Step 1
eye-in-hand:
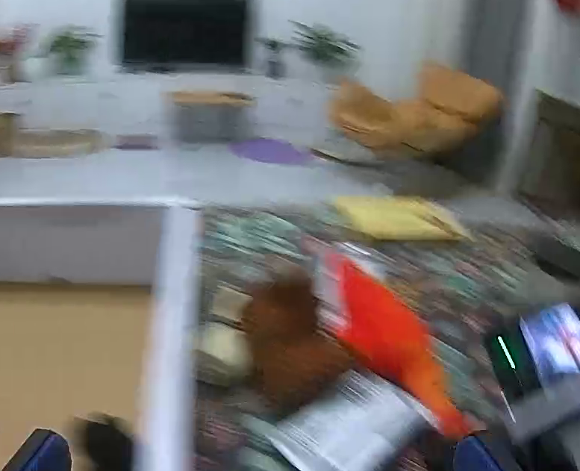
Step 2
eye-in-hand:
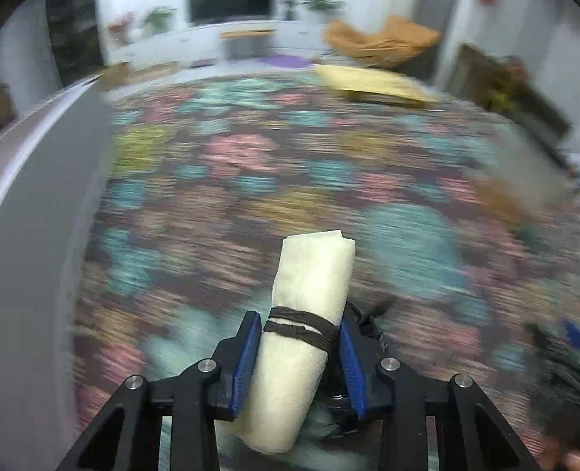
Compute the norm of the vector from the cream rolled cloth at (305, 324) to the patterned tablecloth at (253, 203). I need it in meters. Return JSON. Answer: {"estimate_m": 0.12}
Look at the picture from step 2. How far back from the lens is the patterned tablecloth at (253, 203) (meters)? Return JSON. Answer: {"estimate_m": 0.19}
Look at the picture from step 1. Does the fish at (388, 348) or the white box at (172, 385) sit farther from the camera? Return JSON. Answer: {"estimate": "fish"}
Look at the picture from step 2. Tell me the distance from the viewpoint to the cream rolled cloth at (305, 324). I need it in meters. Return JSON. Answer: {"estimate_m": 0.10}
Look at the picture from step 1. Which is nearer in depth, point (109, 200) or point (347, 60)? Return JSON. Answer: {"estimate": "point (109, 200)"}
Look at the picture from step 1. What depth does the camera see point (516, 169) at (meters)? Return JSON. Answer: {"estimate_m": 2.59}
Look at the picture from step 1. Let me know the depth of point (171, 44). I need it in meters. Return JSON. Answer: {"estimate_m": 2.74}
